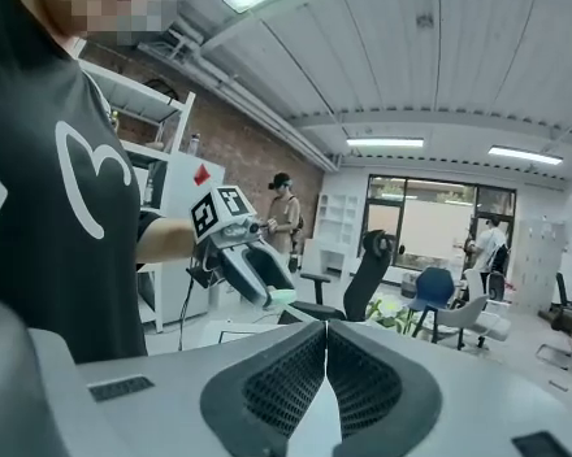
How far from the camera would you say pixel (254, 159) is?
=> 3049 mm.
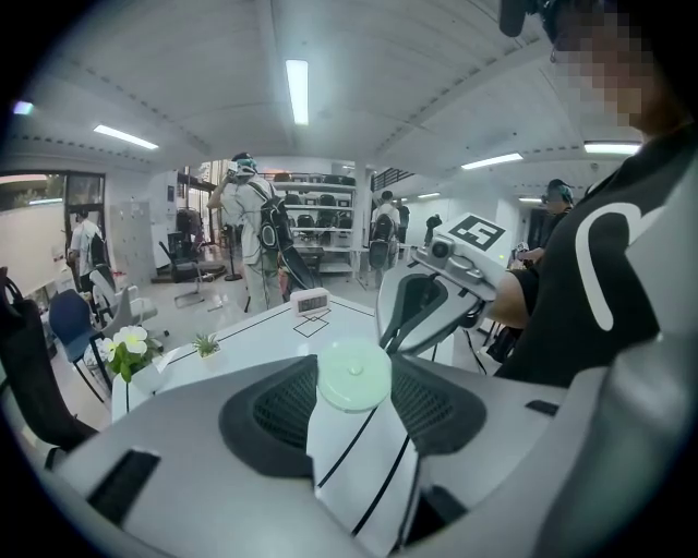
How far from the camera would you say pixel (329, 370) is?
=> 95 mm.
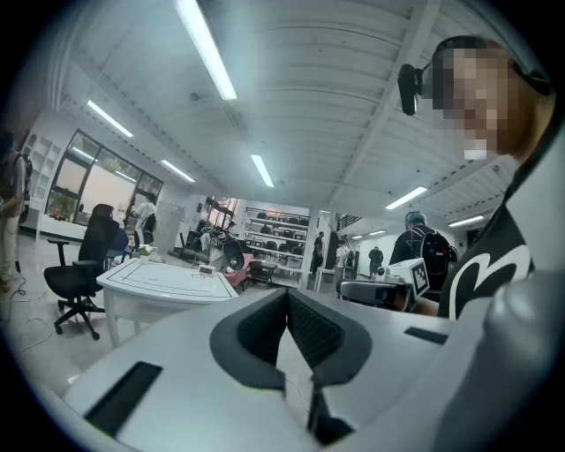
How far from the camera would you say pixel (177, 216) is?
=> 4348 mm.
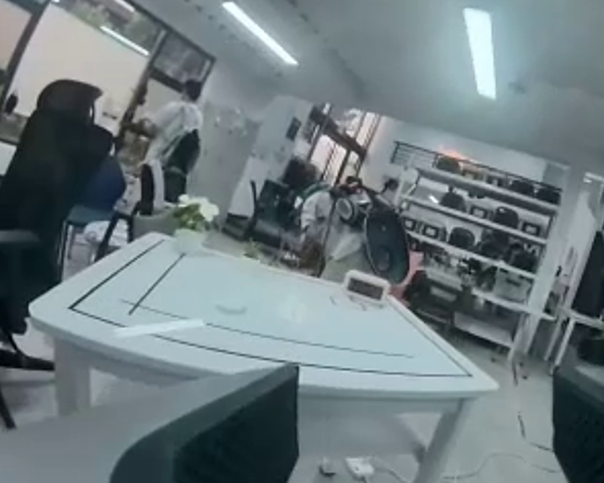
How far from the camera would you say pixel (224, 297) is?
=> 675 mm.
